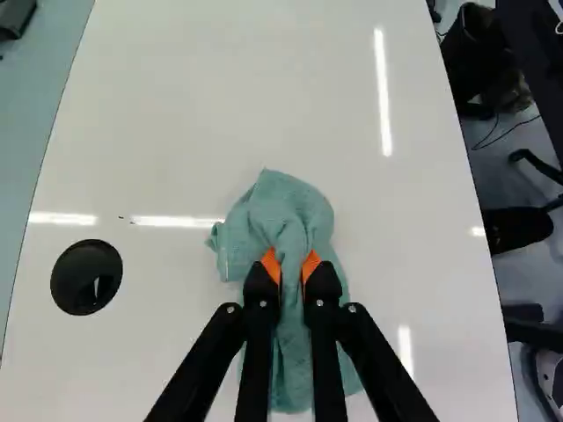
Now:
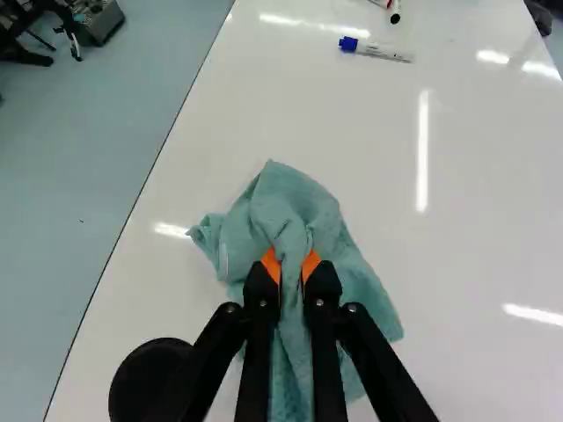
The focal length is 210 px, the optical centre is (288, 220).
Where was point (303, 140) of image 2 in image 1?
[175, 75]
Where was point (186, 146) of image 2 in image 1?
[74, 100]
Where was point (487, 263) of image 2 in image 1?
[326, 146]
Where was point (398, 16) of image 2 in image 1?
out of view
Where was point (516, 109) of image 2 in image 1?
[366, 17]
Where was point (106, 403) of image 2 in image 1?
[46, 293]
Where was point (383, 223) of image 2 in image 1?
[244, 131]
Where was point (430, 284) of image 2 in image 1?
[280, 168]
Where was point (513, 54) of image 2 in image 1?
out of view
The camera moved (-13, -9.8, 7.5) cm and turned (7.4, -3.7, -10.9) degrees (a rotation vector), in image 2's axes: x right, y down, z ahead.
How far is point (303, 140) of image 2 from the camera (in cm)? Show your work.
Match in image 1: (175, 75)
Lens distortion: small
Corrected for the turn = (175, 75) rotated by (-7.4, 3.7, 10.9) degrees = (223, 100)
Parallax in x = 223 - 303 = -80 px
Pixels from centre = 223 - 288 = -65 px
Depth = (focal length * move right - pixels from centre * move ahead) / parallax = (210 * (-13) - (-65) * 7.5) / (-80) = (-2730 - (-487.5)) / (-80) = -2242.5 / (-80) = 28.0 cm
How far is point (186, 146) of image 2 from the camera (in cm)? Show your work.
Match in image 1: (74, 100)
Lens distortion: too large to triangulate
Depth ≈ 27.3 cm
